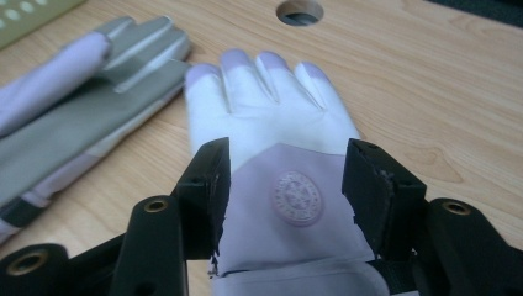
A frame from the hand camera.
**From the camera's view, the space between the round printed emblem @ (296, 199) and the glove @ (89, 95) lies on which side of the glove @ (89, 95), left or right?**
right

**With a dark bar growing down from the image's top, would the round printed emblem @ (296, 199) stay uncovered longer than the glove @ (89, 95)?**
yes

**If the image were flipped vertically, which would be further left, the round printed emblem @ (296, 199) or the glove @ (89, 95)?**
the glove

